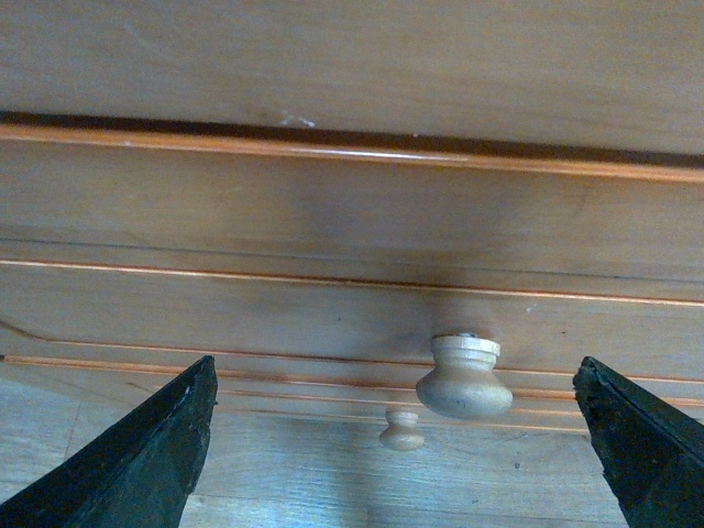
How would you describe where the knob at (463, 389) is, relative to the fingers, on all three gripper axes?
0.7 inches right, 0.2 inches down, 0.1 inches back
